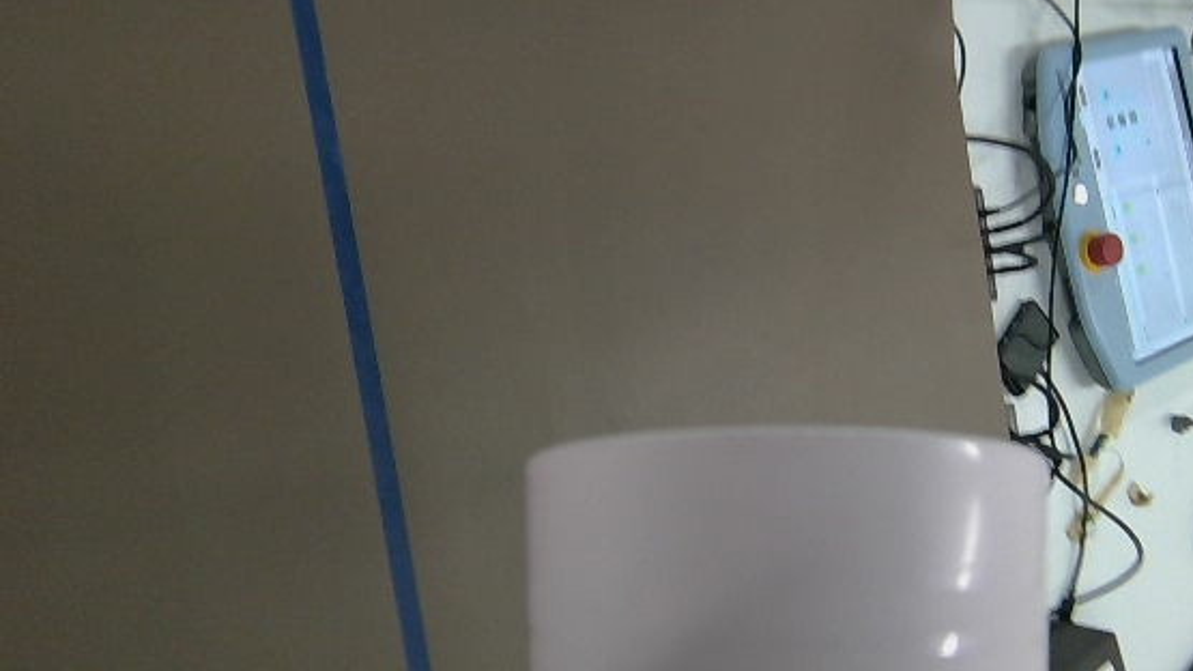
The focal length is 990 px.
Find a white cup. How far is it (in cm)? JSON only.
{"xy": [789, 618], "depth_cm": 10.7}
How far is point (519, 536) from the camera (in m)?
0.482
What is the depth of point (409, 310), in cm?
44.4
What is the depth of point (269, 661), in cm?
42.3
